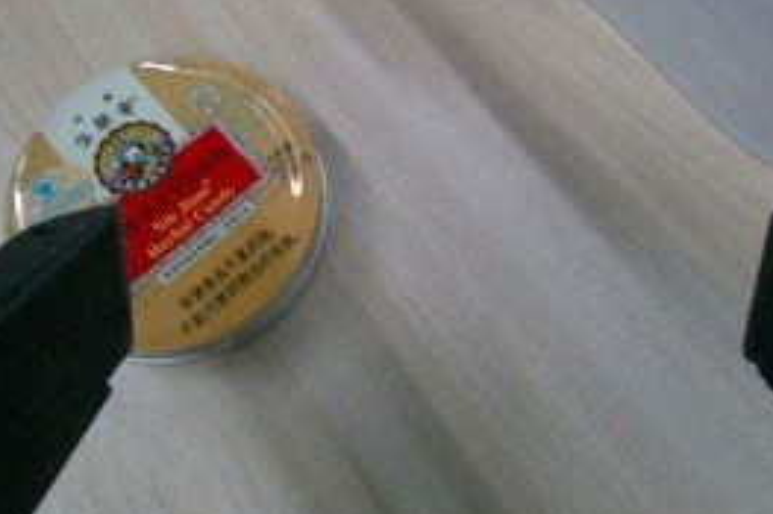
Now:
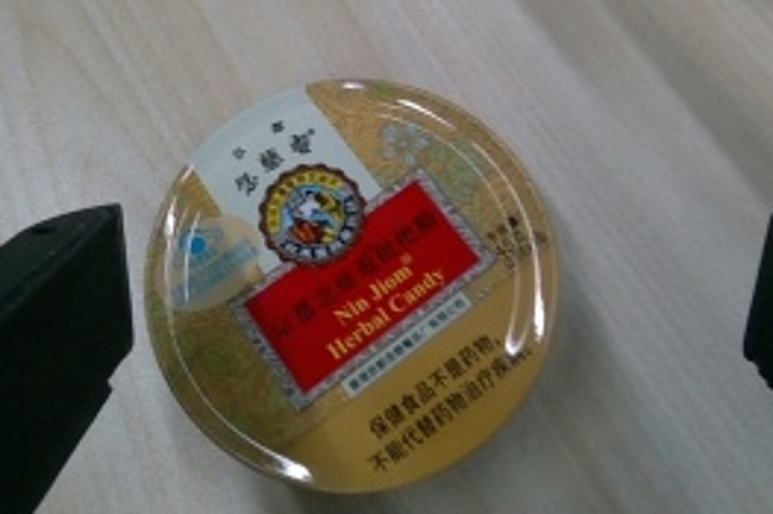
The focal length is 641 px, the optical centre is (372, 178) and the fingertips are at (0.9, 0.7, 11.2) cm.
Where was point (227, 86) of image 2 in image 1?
[80, 78]
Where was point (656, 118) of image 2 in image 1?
[424, 75]
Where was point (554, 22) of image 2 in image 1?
[344, 10]
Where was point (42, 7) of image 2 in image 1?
out of view
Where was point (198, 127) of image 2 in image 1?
[52, 108]
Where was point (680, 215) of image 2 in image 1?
[444, 145]
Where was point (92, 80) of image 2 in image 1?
out of view
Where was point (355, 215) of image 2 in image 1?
[168, 155]
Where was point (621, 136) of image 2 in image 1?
[397, 90]
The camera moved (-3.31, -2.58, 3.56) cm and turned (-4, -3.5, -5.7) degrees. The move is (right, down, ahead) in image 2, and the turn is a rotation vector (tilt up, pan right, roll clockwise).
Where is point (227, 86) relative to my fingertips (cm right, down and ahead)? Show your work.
In image 1: (80, 78)
Lens distortion: small
Corrected for the turn = (80, 78) rotated by (4, 3.5, 5.7) degrees = (135, 8)
Disparity in x = 135 − 227 = -92 px
Pixels from centre = 135 − 372 = -237 px
Depth = (focal length × move right − pixels from centre × move ahead) ÷ disparity = (641 × (-3.31) − (-237) × 3.56) ÷ (-92) = (-2121.71 − (-843.72)) ÷ (-92) = -1277.99 ÷ (-92) = 13.9 cm
Right of the camera = (x − centre x) × depth ÷ focal length = (227 − 372) × 13.9 ÷ 641 = -3.1 cm
Down from the camera = (y − centre y) × depth ÷ focal length = (86 − 178) × 13.9 ÷ 641 = -2.0 cm
From the fingertips = (right, down, depth) − fingertips = (-3.1, -2.0, 13.9) − (0.9, 0.7, 11.2) = (-4.0, -2.7, 2.7) cm
Would the fingertips close on that exact spot? no
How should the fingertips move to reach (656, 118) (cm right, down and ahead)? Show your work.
In image 1: (424, 75)
Lens distortion: small
Corrected for the turn = (424, 75) rotated by (4, 3.5, 5.7) degrees = (477, 35)
Disparity in x = 477 − 656 = -179 px
Pixels from centre = 477 − 372 = 105 px
Depth = (focal length × move right − pixels from centre × move ahead) ÷ disparity = (641 × (-3.31) − 105 × 3.56) ÷ (-179) = (-2121.71 − 373.8) ÷ (-179) = -2495.51 ÷ (-179) = 13.9 cm
Right of the camera = (x − centre x) × depth ÷ focal length = (656 − 372) × 13.9 ÷ 641 = 6.2 cm
Down from the camera = (y − centre y) × depth ÷ focal length = (118 − 178) × 13.9 ÷ 641 = -1.3 cm
From the fingertips = (right, down, depth) − fingertips = (6.2, -1.3, 13.9) − (0.9, 0.7, 11.2) = (5.3, -2.0, 2.7) cm
Would the fingertips close on that exact spot? no
